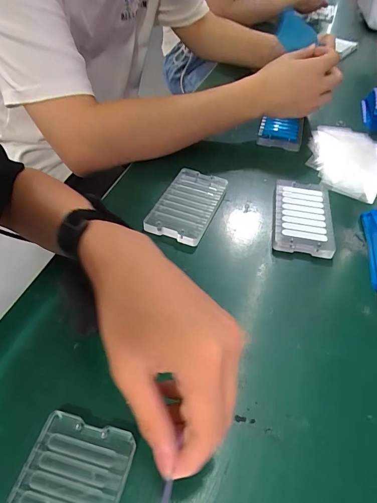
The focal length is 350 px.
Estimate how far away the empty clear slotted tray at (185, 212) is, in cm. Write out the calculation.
Edge pixels: (202, 173), (168, 237)
True size ~ 8.9 cm
Size in the image = sqrt((202 - 168)**2 + (237 - 173)**2) = 72 px
Depth = focal length * true size / size in the image = 350 * 8.9 / 72 = 43.3 cm
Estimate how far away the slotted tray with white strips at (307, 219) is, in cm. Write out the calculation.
Edge pixels: (304, 183), (305, 253)
True size ~ 8.7 cm
Size in the image = sqrt((305 - 304)**2 + (253 - 183)**2) = 70 px
Depth = focal length * true size / size in the image = 350 * 8.7 / 70 = 43.5 cm
